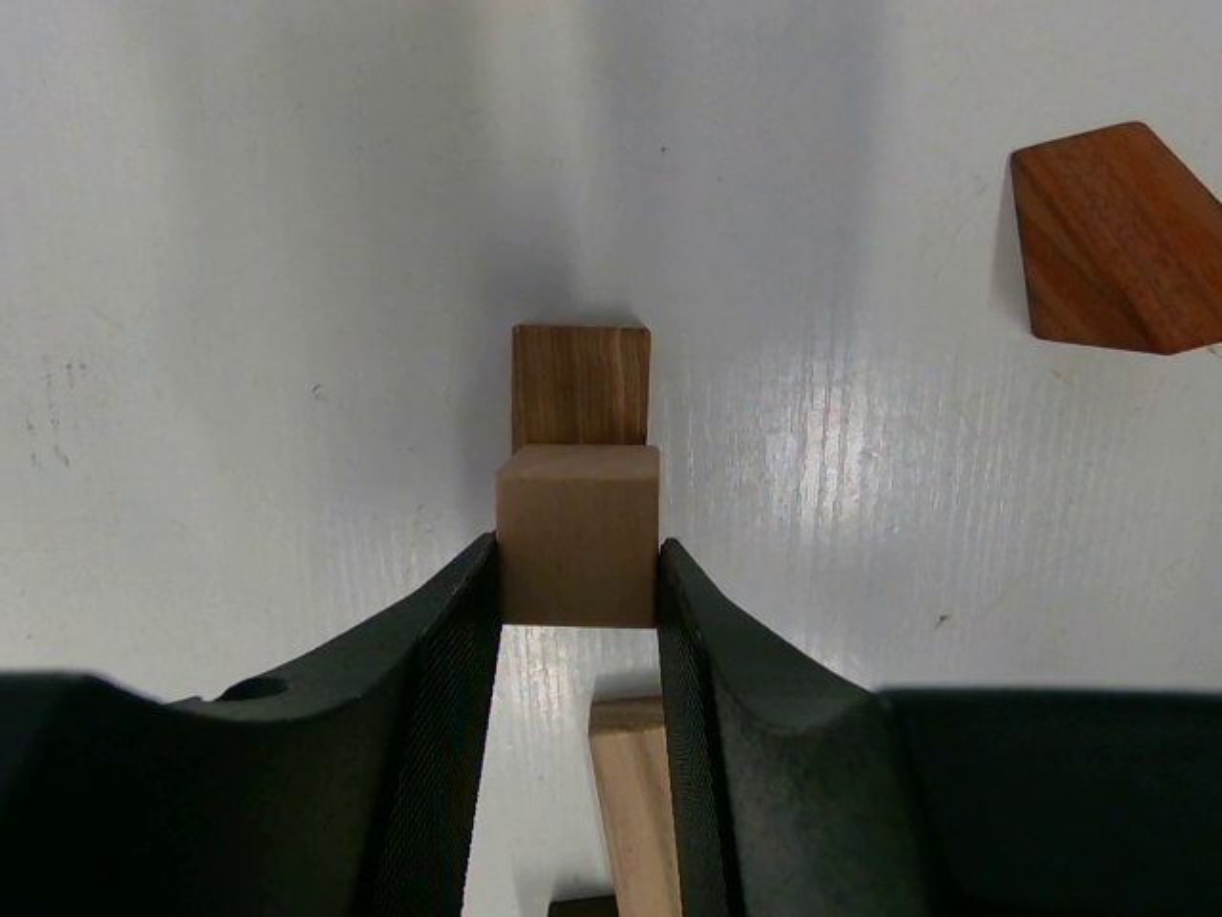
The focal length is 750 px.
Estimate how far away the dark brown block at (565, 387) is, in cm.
16.0
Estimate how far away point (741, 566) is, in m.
0.18
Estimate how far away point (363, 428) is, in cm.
17.7
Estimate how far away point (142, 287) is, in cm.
17.0
